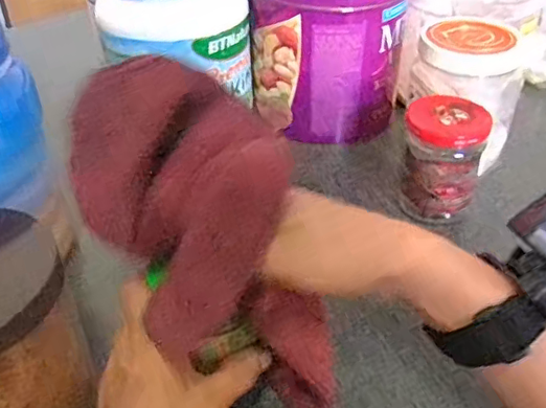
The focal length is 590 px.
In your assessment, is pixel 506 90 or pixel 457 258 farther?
pixel 506 90

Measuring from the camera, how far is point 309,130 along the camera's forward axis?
57.8 cm

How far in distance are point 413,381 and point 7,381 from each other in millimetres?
236

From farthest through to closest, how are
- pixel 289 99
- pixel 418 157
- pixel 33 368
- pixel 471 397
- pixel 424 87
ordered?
pixel 289 99 > pixel 424 87 > pixel 418 157 > pixel 471 397 > pixel 33 368

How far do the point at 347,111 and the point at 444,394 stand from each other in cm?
28.8

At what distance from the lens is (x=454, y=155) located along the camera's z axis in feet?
1.482

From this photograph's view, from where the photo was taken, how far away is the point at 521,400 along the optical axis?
1.005 feet

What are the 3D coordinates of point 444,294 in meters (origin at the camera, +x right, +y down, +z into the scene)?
(0.085, 0.045, 0.299)

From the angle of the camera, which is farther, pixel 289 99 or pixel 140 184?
pixel 289 99

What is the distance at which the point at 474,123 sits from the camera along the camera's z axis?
451 millimetres

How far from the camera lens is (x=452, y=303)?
0.300 metres

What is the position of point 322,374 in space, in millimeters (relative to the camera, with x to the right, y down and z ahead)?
(27, 93, 333)

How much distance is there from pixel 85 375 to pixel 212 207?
0.139 metres

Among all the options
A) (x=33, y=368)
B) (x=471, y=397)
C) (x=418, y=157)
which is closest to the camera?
(x=33, y=368)

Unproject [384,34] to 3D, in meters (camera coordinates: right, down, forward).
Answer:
(0.101, -0.154, 0.530)

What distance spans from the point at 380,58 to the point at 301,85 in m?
0.077

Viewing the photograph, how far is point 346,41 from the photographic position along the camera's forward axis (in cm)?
52.4

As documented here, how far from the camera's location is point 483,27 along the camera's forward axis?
49.9cm

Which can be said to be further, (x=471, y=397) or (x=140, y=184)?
(x=471, y=397)

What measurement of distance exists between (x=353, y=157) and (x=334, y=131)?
37 millimetres

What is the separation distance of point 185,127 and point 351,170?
302 millimetres

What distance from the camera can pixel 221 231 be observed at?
0.286 m

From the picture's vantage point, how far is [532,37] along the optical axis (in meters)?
0.667
